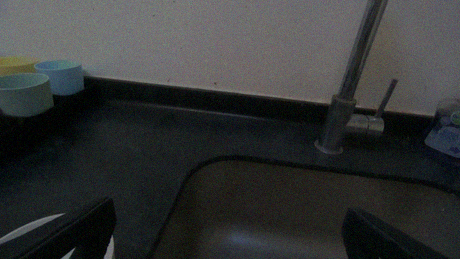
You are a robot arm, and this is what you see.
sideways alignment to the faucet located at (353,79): Right 18.1 cm
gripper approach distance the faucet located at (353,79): 28.1 cm
